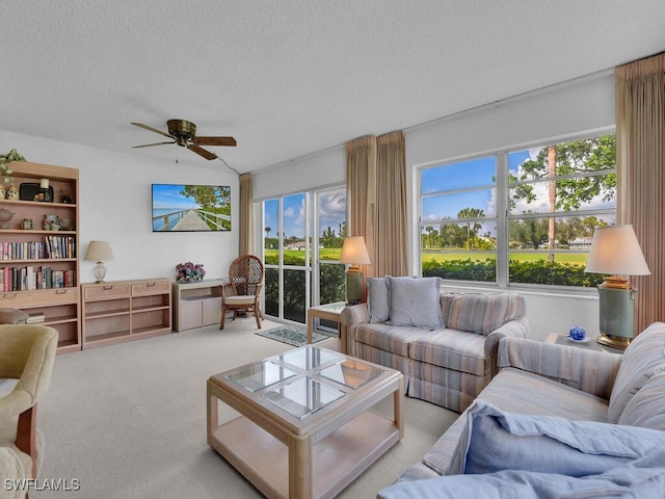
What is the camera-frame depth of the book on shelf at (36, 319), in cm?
344.5
